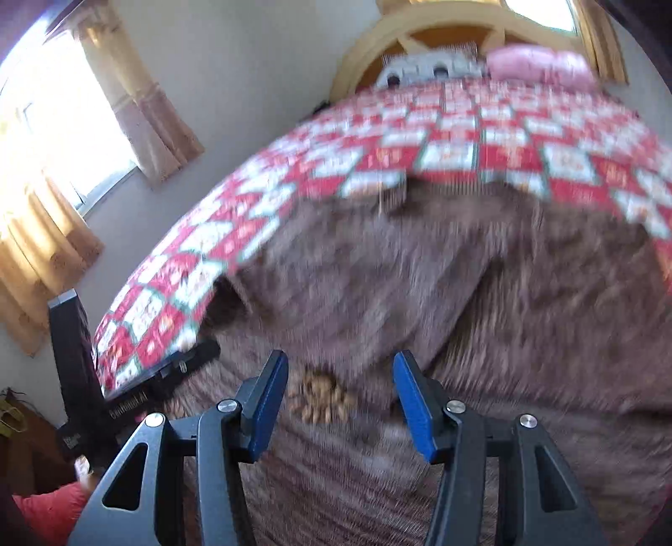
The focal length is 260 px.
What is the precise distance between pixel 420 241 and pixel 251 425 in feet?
0.602

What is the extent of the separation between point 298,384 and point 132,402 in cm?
11.3

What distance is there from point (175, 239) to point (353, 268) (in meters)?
0.509

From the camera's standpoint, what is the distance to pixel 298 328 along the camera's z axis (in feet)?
0.624

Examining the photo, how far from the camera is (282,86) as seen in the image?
60.30 inches

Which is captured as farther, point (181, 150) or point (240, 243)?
point (181, 150)

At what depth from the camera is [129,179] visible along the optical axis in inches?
37.88

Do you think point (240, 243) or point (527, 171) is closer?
point (527, 171)

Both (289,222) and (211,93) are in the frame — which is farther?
(211,93)

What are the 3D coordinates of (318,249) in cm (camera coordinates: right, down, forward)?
(-1.8, -3.9, 24.6)

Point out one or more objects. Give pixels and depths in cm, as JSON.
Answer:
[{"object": "orange motif", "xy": [321, 398], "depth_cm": 14.4}]

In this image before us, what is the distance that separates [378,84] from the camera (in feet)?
3.467

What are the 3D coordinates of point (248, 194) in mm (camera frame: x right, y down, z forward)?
(-182, -196, 482)

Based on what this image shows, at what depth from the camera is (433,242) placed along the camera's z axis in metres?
0.198

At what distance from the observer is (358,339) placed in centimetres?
16.4

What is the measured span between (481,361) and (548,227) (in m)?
0.131

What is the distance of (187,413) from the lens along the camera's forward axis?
169 millimetres

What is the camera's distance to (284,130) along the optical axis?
67.37 inches
